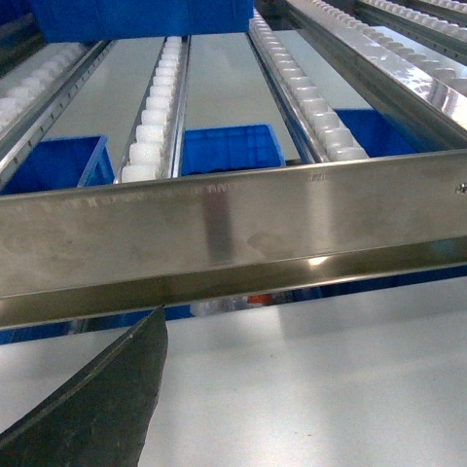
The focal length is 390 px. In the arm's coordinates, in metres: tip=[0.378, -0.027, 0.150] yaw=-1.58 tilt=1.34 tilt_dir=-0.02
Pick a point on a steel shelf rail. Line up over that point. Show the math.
Steel shelf rail: pixel (281, 233)
Where the gripper would land: below the image
Offset right in the image ≈ -0.012 m
Offset up in the image ≈ 0.117 m
Image right, in the arm's axes = (cos(yaw), sin(yaw)) = (cos(-1.58), sin(-1.58)) = (-0.009, -1.000)
Image up, in the arm's axes = (-sin(yaw), cos(yaw)) = (1.000, -0.009)
Move = offset right * image right + offset up * image up = -0.012 * (-0.009, -1.000) + 0.117 * (1.000, -0.009) = (0.117, 0.011) m
Target = tip + move = (0.378, -0.027) + (0.117, 0.011) = (0.495, -0.016) m
Length of the move = sqrt(0.117^2 + 0.011^2) = 0.118 m
Lined up already (within 0.02 m)? 0.118 >= 0.02, so no
